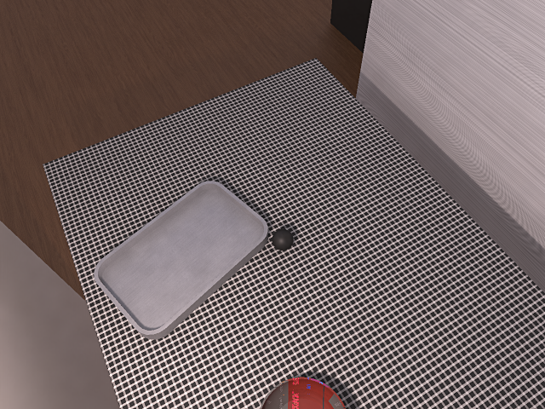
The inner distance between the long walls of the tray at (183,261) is 17cm.
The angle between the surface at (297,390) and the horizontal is 49 deg.
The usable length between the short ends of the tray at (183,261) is 28cm.
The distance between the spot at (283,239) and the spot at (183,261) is 19cm.
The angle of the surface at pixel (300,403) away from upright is 89 deg.
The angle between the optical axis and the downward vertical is 34 deg.
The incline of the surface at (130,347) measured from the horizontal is 0 deg.
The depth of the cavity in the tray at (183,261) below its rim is 2cm.
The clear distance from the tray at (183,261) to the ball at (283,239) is 1cm.
